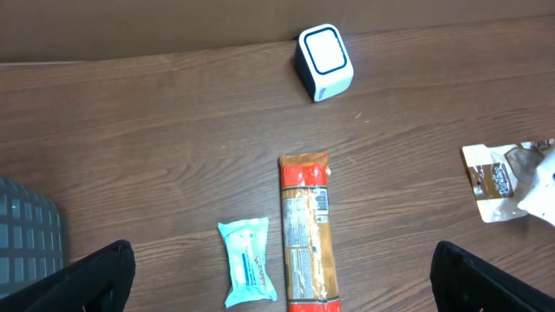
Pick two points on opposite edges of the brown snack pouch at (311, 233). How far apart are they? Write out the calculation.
Physical size ~ 7.7 cm
Endpoints: (283, 235), (329, 232)
Size in pixels = sqrt((329 - 283)**2 + (235 - 232)**2) = 46 px
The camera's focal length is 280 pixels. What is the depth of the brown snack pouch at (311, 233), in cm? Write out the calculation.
Depth = focal length * physical size / size in pixels = 280 * 7.7 / 46 = 46.9 cm
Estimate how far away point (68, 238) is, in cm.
45.7
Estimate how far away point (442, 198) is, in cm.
55.5
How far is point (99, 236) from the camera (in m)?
0.464
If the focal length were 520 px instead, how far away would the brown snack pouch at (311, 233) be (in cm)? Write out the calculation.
Depth = focal length * physical size / size in pixels = 520 * 7.7 / 46 = 87.0 cm
